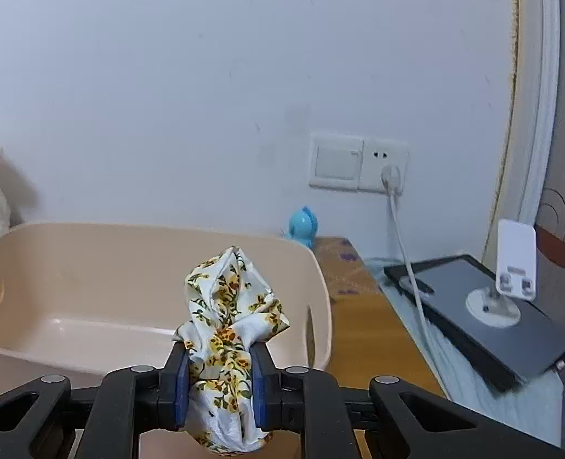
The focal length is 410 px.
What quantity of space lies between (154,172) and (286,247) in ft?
1.185

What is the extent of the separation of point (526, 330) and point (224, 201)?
538 mm

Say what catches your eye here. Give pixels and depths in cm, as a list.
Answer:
- phone stand (513,262): 53.3 cm
- bin (15,311): 34.2 cm
- tablet (509,344): 51.7 cm
- bunched floral cloth (228,339): 13.3 cm

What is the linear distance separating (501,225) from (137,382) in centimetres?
60.2

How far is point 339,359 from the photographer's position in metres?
0.407

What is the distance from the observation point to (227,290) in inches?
5.87

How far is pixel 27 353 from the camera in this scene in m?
0.345

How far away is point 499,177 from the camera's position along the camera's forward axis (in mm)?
745

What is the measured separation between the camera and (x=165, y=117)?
0.612 meters

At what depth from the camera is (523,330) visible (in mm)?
547

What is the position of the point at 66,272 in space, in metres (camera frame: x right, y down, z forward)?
(-0.227, 0.044, 0.388)

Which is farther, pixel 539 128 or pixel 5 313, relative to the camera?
pixel 539 128

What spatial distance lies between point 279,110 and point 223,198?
0.172 metres

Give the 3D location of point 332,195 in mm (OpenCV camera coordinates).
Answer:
(88, -59, 706)

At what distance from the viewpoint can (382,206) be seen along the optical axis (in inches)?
28.71

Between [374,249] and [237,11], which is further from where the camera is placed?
[374,249]

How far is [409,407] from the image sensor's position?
85 millimetres

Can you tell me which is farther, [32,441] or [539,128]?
[539,128]
